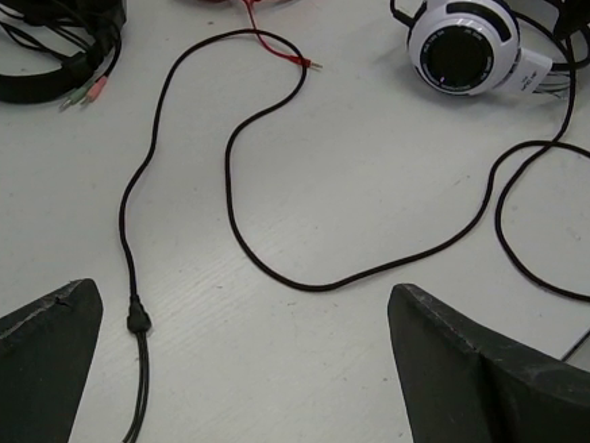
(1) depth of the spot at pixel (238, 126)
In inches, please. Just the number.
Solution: 19.8
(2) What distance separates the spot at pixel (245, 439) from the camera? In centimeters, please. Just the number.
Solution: 34.3
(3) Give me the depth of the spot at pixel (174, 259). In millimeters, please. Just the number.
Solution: 417
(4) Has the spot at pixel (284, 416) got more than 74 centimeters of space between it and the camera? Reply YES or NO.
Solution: NO.
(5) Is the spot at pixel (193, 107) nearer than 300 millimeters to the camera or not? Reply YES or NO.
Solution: NO.
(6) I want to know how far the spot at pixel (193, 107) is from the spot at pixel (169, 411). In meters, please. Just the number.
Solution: 0.293
